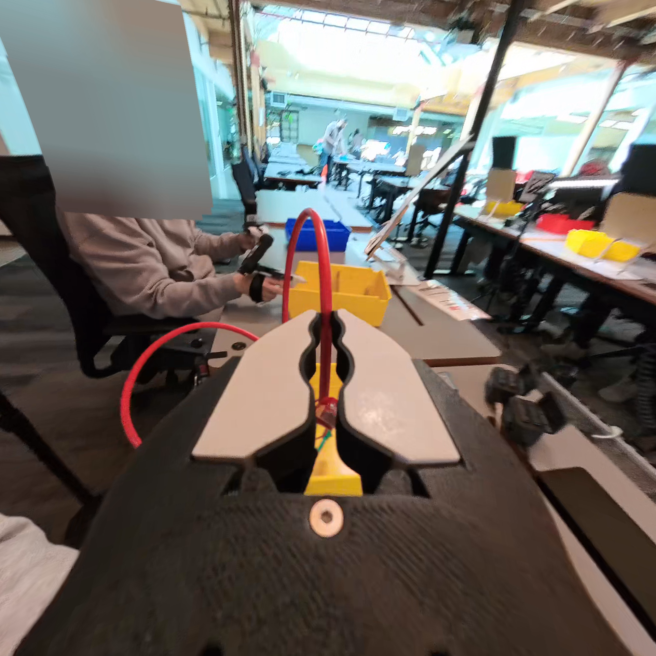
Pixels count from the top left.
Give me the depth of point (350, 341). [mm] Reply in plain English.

The camera is separated from point (350, 341) by 105 mm.

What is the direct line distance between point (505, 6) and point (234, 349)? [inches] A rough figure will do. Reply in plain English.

The real-world distance between point (505, 6) and point (234, 349) is approximately 278 in.

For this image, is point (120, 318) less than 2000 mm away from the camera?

yes

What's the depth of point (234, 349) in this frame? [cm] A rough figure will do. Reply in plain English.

The distance between the lens and point (234, 349) is 67 cm.

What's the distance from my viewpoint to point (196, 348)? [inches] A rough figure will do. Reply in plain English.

The range from the camera to point (196, 348) is 35 in.

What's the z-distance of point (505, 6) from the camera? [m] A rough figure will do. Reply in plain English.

Point (505, 6) appears at a camera distance of 4.38 m.

